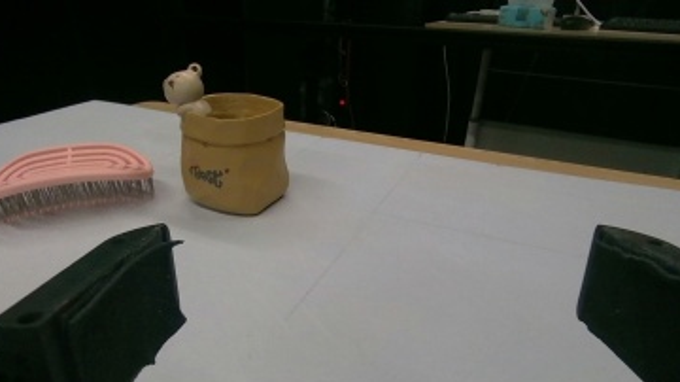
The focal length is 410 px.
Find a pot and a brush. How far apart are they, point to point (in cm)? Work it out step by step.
Pot: pixel (231, 150), depth ≈ 28.9 cm
Brush: pixel (57, 174), depth ≈ 30.1 cm
Difference in the image plane ≈ 13.3 cm
Depth difference = 30.1 - 28.9 = 1.2 cm
Distance = sqrt(difference in the image plane^2 + depth difference^2) = sqrt(13.3^2 + 1.2^2) = 13.4 cm
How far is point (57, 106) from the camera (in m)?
1.237
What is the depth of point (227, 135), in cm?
28.4
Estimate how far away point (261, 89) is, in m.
1.536
